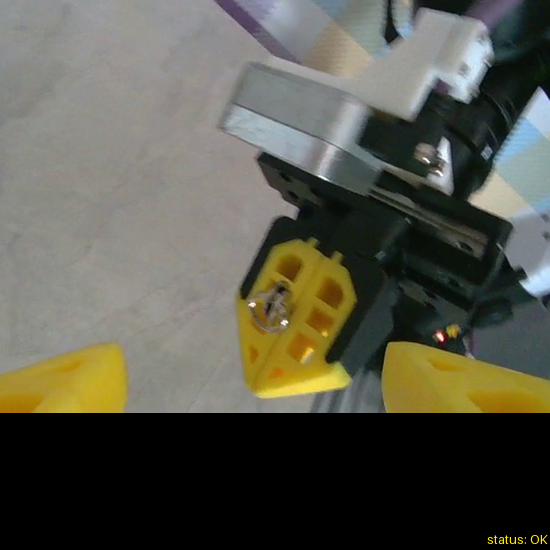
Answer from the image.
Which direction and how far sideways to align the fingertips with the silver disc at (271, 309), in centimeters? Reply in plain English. Approximately 0.7 centimeters right.
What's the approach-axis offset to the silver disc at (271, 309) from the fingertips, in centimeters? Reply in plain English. 6.9 centimeters in the pointing direction.
